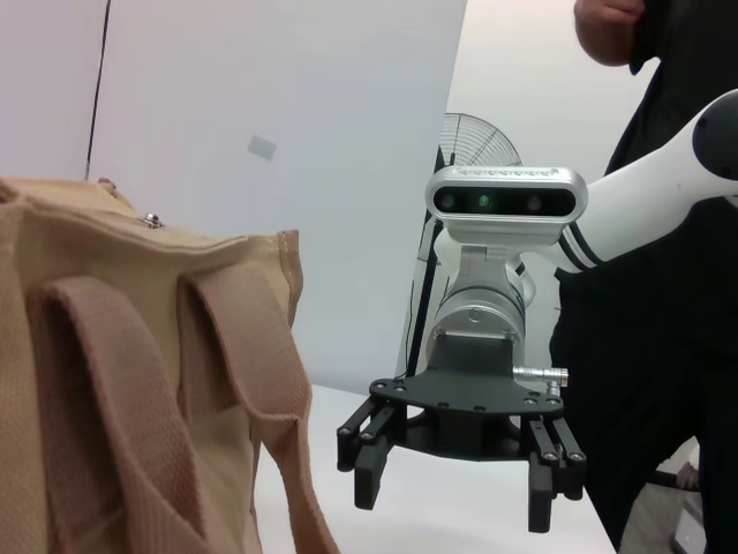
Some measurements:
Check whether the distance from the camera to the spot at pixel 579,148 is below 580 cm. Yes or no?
Yes
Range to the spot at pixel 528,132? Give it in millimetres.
Estimated at 2571 mm.
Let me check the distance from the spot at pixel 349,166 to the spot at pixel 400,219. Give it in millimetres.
Looks like 86 mm.
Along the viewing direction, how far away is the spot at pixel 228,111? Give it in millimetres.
Looks like 826 mm.
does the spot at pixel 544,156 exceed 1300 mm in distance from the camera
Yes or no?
Yes
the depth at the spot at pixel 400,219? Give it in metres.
The depth is 0.826 m.
